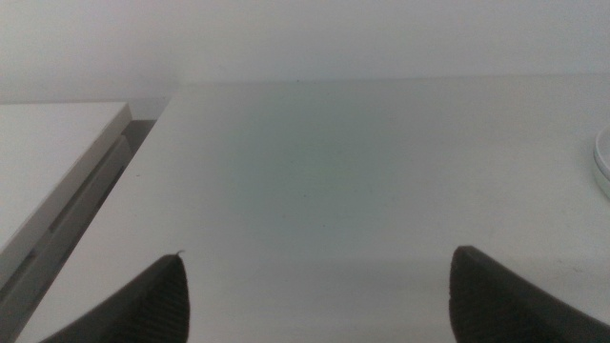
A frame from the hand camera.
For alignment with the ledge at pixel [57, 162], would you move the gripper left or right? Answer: Easy: left.
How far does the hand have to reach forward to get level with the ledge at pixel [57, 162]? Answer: The ledge at pixel [57, 162] is 33.9cm ahead.
